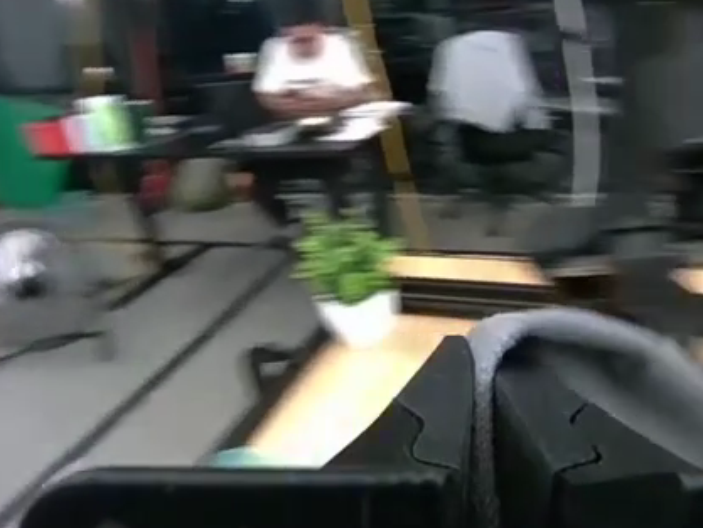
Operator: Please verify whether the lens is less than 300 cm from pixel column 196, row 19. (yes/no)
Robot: No.
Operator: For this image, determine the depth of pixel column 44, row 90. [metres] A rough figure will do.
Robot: Approximately 4.09 m.
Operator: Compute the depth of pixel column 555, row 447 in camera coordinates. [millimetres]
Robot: Approximately 61 mm.
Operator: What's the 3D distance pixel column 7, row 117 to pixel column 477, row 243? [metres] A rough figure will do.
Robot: Approximately 3.29 m.
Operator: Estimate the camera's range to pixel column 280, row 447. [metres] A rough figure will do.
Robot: Approximately 0.58 m.
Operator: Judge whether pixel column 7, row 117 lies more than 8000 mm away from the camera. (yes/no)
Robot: No.
